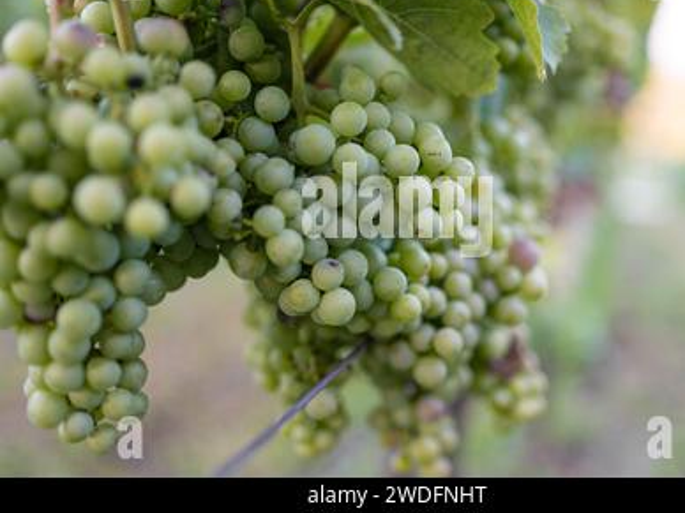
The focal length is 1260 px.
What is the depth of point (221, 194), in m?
0.341
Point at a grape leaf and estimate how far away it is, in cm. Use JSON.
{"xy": [442, 34], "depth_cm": 39.6}
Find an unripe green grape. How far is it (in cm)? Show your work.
Pixel: (110, 147)
Edge pixels: (108, 171), (110, 122)
Apparent span = sqrt((110 - 108)^2 + (171 - 122)^2) = 49 px
Actual span ≈ 1.2 cm
Depth = focal length * actual span / apparent span = 1260 * 1.2 / 49 = 30.9 cm
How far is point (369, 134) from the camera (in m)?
0.374
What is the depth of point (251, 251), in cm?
36.0
